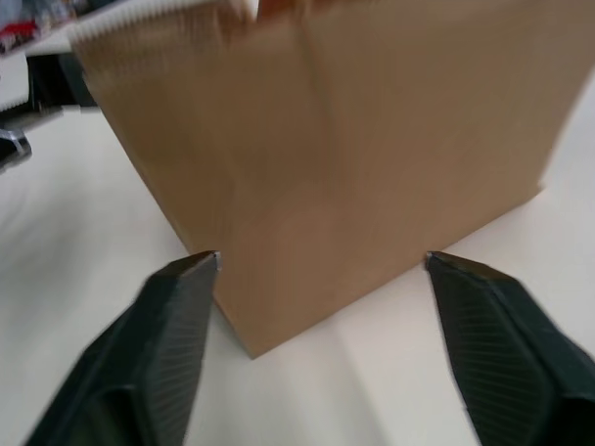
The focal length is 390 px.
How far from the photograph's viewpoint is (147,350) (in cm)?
6.1

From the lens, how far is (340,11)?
10.8 centimetres

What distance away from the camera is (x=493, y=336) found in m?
0.068

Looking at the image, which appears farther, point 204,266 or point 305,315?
point 305,315

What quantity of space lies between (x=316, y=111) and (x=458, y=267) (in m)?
0.065

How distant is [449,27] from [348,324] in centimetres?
14.1

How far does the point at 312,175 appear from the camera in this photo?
0.444 ft

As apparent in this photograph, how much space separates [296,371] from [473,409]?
128 millimetres

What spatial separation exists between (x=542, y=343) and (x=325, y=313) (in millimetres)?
144

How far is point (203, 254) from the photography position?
0.104 metres

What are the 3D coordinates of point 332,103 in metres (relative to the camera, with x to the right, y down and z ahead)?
(0.011, -0.038, 0.123)

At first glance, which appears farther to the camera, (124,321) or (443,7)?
(443,7)

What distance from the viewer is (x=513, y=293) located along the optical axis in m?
0.071

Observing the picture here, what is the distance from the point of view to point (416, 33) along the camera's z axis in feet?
0.400

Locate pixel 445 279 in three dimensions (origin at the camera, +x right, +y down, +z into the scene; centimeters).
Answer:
(3.5, 1.3, 9.0)

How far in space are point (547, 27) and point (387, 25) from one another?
0.079 m

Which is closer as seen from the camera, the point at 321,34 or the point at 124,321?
the point at 124,321

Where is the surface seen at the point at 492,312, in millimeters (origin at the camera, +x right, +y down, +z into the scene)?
(35, 16, 69)

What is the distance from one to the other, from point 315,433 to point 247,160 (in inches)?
5.01

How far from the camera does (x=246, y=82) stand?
108mm

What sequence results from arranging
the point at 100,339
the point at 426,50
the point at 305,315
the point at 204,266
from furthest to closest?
the point at 305,315 > the point at 426,50 > the point at 204,266 > the point at 100,339

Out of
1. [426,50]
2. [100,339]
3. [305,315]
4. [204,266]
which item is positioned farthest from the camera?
[305,315]

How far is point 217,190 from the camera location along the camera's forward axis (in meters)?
0.123
